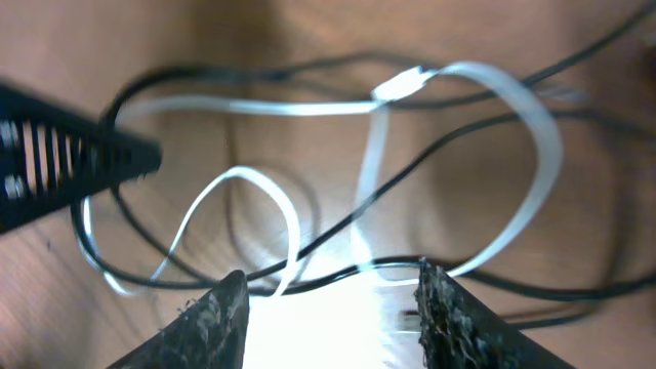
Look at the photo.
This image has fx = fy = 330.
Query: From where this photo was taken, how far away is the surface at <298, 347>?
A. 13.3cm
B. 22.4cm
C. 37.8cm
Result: B.
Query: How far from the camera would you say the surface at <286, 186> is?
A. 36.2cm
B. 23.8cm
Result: B.
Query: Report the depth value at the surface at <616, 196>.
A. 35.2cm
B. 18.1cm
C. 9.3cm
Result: B.
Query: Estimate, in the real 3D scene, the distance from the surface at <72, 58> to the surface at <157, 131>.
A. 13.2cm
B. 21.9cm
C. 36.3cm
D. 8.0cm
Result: A.
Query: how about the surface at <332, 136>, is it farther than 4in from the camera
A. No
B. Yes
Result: B.
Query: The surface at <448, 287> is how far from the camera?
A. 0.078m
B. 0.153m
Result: A.
